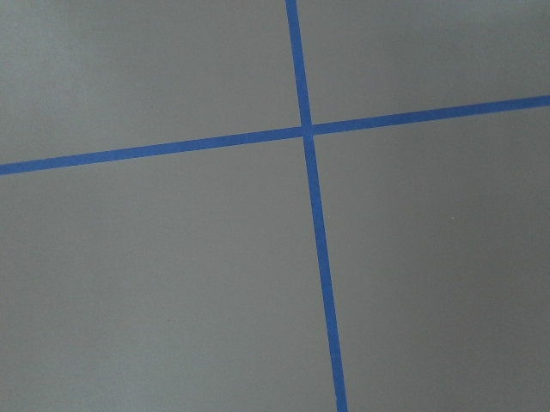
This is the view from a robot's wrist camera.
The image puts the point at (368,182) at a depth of 38.1 cm.
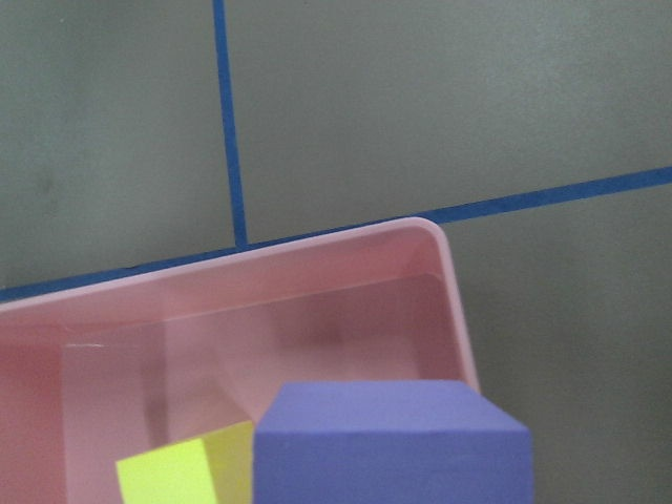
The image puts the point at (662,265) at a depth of 28.0 cm.
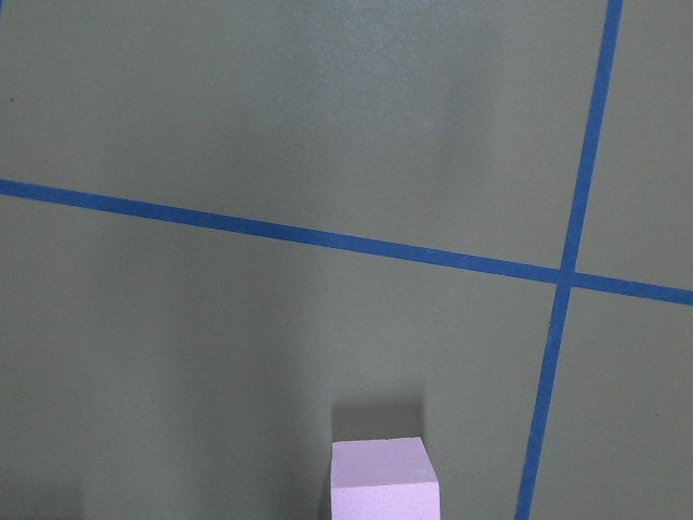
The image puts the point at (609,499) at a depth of 35.0 cm.
